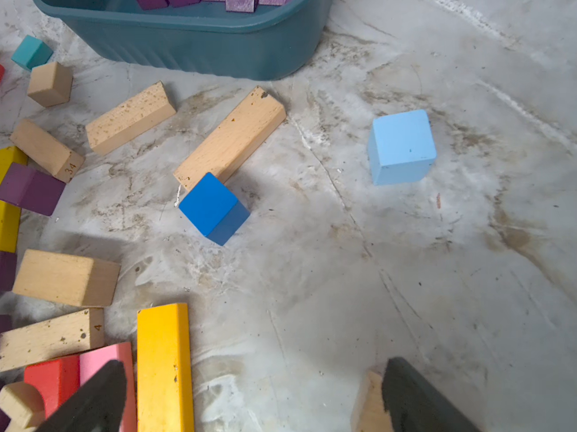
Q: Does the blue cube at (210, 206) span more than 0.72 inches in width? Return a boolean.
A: True
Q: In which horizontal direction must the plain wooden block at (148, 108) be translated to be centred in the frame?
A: Right.
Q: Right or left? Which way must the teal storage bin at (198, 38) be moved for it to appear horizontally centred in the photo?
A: Right.
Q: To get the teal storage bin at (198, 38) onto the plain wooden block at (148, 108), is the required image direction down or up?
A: Down.
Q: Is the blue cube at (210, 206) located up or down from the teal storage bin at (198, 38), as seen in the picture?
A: Down.
